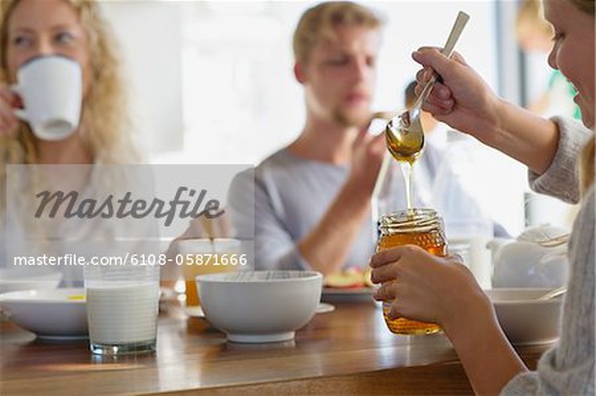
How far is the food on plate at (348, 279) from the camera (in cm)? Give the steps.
Opposite edges: (324, 278), (370, 277)
Actual span ≈ 6.3 cm
Span in the image = sqrt((370 - 324)^2 + (278 - 277)^2) = 46 px
Focal length ≈ 1450 px
Depth = focal length * actual span / span in the image = 1450 * 6.3 / 46 = 198.6 cm
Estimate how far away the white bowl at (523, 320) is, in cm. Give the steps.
Opposite edges: (488, 296), (562, 296)
Actual span ≈ 7.7 cm
Span in the image = 562 - 488 = 74 px
Depth = focal length * actual span / span in the image = 1450 * 7.7 / 74 = 150.9 cm
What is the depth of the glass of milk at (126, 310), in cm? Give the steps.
Opposite edges: (120, 264), (120, 354)
Actual span ≈ 9.4 cm
Span in the image = 354 - 264 = 90 px
Depth = focal length * actual span / span in the image = 1450 * 9.4 / 90 = 151.4 cm
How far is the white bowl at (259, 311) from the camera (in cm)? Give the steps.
Opposite edges: (200, 307), (319, 303)
Actual span ≈ 12.7 cm
Span in the image = sqrt((319 - 200)^2 + (307 - 303)^2) = 119 px
Depth = focal length * actual span / span in the image = 1450 * 12.7 / 119 = 154.7 cm
